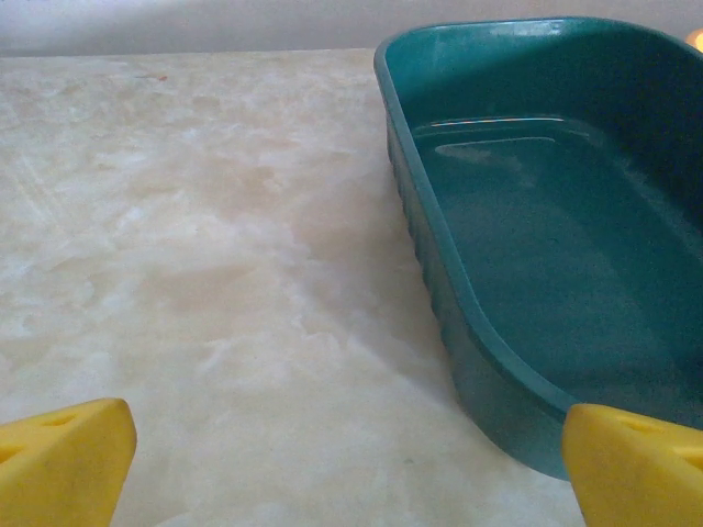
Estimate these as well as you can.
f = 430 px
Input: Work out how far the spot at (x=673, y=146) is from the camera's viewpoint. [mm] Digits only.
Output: 224
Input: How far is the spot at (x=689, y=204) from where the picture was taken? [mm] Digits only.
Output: 216
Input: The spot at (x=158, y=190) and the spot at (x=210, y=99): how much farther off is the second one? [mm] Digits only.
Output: 72
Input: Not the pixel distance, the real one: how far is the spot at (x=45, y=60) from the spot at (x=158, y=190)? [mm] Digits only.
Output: 231
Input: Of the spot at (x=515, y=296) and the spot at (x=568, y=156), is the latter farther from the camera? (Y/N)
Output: Y
